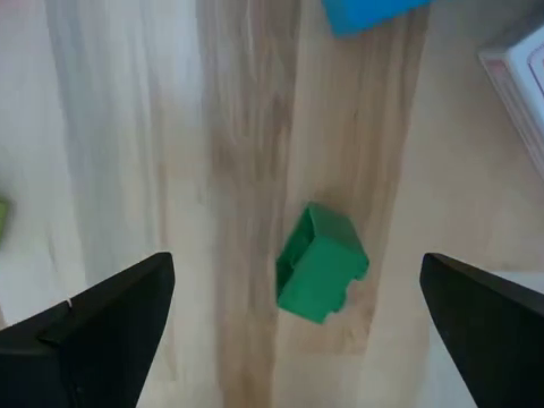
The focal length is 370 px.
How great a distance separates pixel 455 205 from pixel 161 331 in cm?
12.2

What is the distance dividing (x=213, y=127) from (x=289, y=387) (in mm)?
136

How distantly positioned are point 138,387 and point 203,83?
100mm

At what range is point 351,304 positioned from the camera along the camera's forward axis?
0.17 metres

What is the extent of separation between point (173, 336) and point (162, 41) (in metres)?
0.13

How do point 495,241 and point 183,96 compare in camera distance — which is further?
point 495,241

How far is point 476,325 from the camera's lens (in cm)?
8.3

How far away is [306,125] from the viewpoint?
5.47 inches

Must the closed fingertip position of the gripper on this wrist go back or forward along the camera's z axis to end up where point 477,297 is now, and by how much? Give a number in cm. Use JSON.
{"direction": "back", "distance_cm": 2.7}

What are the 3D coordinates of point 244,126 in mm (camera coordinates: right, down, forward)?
(-11, -29, 139)

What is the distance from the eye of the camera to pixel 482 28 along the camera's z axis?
0.414ft

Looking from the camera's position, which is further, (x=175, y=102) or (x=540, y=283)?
(x=540, y=283)

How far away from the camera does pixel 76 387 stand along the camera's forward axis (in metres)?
0.06

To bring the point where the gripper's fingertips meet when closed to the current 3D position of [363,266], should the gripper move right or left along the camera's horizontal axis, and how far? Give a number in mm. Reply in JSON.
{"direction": "right", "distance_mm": 22}

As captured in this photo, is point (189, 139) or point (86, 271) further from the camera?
point (86, 271)

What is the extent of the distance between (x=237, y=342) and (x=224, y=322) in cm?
1.3

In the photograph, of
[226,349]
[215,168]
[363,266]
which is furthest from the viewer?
[226,349]

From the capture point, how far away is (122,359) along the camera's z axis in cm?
7.6

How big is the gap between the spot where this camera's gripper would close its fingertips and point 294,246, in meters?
0.03

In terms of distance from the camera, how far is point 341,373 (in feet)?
0.60

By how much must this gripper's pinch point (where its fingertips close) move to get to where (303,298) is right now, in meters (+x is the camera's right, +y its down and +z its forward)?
(0.002, 0.013, 0.017)

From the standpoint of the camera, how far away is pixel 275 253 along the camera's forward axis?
159 mm

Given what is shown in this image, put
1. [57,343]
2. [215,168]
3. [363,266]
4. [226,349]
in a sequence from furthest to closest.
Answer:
[226,349], [215,168], [363,266], [57,343]

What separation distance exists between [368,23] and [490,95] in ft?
0.20

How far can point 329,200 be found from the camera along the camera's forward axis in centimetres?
15.0

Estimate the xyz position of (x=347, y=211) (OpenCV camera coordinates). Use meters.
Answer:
(0.031, 0.003, 0.151)

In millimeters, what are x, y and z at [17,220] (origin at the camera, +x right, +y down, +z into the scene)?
(-109, 7, 154)
